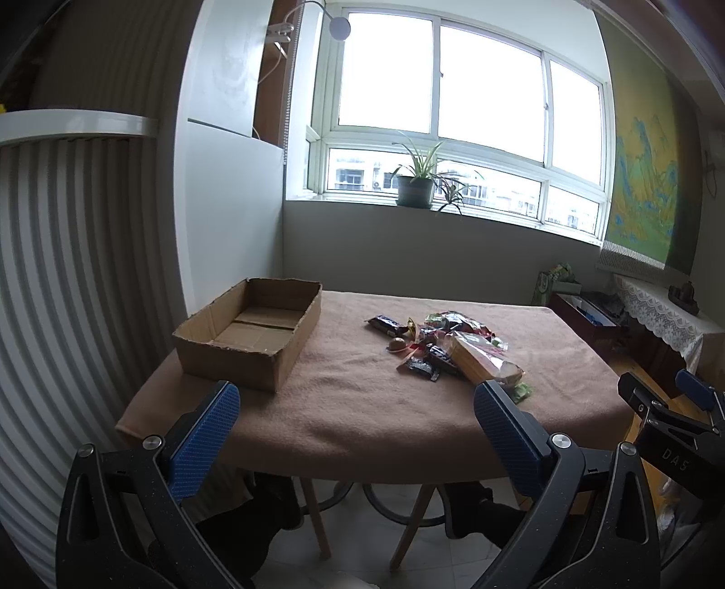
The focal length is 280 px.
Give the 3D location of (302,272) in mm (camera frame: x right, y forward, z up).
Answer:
(-215, 1078, 111)

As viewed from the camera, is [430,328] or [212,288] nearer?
[430,328]

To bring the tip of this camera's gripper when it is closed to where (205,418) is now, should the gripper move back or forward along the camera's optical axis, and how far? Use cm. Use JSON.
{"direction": "back", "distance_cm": 5.1}

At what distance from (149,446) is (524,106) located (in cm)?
227.9

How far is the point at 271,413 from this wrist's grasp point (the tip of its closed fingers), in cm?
21.3

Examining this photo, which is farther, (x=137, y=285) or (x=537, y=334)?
(x=537, y=334)

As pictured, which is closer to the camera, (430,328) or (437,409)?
(437,409)

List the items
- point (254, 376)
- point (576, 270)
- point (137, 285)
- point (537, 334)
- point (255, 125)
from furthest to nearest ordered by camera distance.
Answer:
point (576, 270) > point (255, 125) > point (537, 334) > point (137, 285) > point (254, 376)

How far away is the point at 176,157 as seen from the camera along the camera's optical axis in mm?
329

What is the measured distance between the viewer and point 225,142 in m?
0.49

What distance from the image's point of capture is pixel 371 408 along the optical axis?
0.32 metres

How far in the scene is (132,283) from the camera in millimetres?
405

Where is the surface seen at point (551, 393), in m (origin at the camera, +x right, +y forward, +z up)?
(0.297, 0.332, -0.141)

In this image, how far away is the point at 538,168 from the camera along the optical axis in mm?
1481

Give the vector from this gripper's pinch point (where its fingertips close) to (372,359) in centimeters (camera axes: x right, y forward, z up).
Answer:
(2.3, 28.4, -5.3)

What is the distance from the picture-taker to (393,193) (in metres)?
1.68

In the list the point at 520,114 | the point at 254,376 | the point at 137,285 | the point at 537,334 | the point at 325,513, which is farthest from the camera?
the point at 520,114

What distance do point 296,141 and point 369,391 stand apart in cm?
103.1

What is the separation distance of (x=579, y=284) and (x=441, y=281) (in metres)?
0.66

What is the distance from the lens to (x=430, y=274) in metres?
1.06

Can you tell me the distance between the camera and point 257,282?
538mm

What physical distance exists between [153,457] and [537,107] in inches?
92.40

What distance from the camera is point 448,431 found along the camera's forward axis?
0.929ft

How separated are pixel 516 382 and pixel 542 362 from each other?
124 millimetres

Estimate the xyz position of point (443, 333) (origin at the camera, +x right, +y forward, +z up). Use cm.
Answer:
(15.2, 47.2, -5.6)

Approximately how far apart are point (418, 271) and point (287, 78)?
90.2 cm

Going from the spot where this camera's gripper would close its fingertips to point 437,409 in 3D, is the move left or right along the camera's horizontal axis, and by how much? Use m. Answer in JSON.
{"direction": "right", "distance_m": 0.100}
